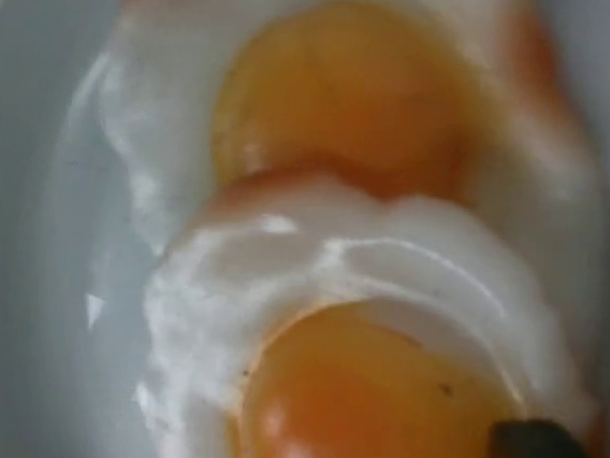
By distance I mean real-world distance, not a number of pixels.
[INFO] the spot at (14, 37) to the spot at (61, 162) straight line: 2.4 centimetres.
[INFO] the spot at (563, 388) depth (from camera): 11.9 centimetres.
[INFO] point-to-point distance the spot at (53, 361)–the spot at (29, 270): 1.9 centimetres.
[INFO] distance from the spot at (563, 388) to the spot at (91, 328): 9.2 centimetres.
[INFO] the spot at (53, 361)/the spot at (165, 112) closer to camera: The spot at (165, 112).
